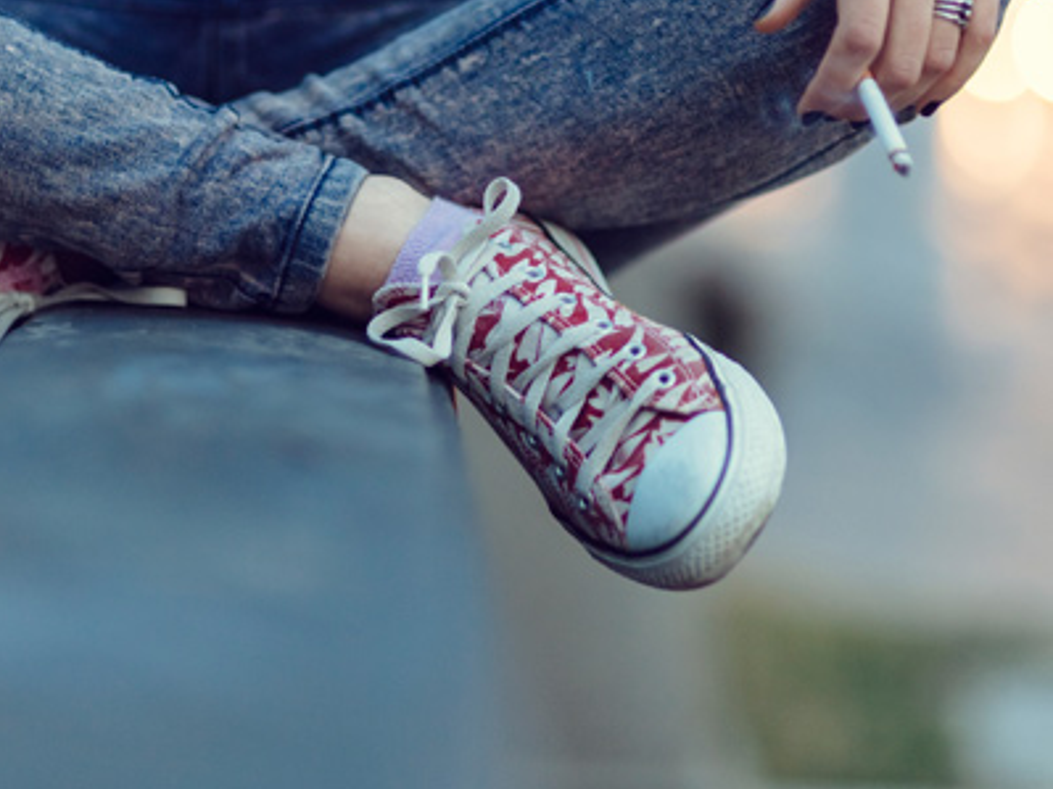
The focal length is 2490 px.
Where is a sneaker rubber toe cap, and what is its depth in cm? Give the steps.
Location: (676, 484)
Edges: (634, 552), (721, 415)
Size in pixels = sqrt((721 - 634)**2 + (552 - 415)**2) = 162 px
Actual size ~ 7.3 cm
Depth = focal length * actual size / size in pixels = 2490 * 7.3 / 162 = 112.2 cm
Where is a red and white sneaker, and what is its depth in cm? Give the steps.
Location: (595, 397)
Edges: (431, 254), (753, 539)
Size in pixels = sqrt((753 - 431)**2 + (539 - 254)**2) = 430 px
Actual size ~ 20.3 cm
Depth = focal length * actual size / size in pixels = 2490 * 20.3 / 430 = 117.6 cm
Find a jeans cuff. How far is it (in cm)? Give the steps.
Location: (318, 233)
Edges: (286, 310), (344, 159)
Size in pixels = sqrt((344 - 286)**2 + (310 - 159)**2) = 162 px
Actual size ~ 8.0 cm
Depth = focal length * actual size / size in pixels = 2490 * 8.0 / 162 = 123.0 cm
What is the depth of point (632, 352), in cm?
117.9
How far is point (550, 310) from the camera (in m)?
1.21
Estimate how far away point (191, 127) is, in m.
1.24
